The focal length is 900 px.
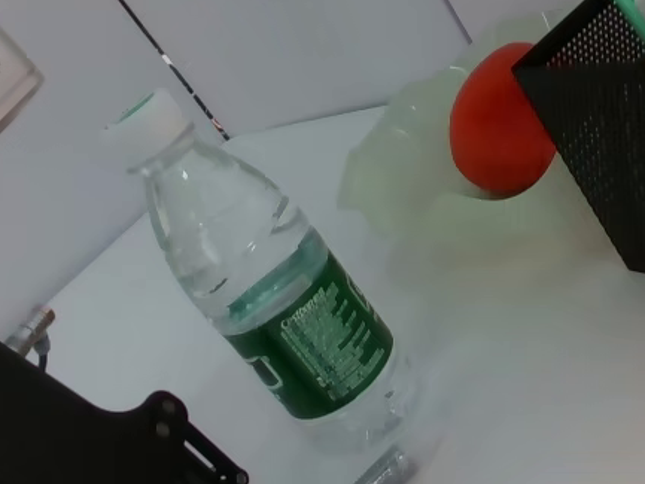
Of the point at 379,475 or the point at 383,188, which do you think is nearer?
the point at 379,475

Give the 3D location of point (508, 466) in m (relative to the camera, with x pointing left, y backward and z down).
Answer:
(-0.071, -0.342, 0.086)

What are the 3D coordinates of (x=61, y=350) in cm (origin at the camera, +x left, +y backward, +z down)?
(21.3, -76.0, 8.9)

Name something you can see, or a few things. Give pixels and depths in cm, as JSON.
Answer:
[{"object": "bottle", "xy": [288, 316], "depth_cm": 37.0}]

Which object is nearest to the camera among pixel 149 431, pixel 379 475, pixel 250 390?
pixel 149 431

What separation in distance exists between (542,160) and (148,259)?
0.45m

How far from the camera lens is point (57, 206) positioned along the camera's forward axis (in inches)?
35.95

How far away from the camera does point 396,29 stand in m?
0.70

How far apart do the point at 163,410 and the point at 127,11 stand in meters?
0.70

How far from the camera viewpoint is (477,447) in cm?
36.1

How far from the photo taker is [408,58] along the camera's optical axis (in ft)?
2.36

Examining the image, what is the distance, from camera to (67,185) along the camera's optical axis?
917mm

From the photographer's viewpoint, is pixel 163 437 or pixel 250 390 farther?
pixel 250 390

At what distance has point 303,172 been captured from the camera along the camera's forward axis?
0.76 metres

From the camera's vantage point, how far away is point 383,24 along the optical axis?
709 mm

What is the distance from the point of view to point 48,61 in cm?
90.0

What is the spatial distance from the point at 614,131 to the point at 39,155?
69.3 cm

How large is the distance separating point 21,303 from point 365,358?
60.0cm
